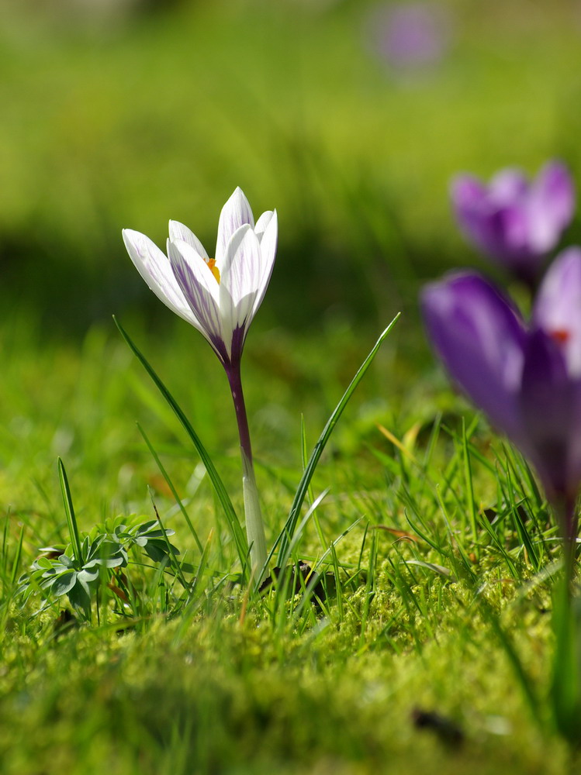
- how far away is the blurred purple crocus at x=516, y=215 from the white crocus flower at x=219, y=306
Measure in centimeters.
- 18.3 centimetres
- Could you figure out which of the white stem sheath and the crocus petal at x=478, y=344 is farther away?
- the white stem sheath
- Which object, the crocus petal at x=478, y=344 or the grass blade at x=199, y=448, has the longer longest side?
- the grass blade
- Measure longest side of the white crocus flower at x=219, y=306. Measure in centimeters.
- 10.2 centimetres
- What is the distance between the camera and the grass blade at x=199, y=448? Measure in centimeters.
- 34.0 centimetres
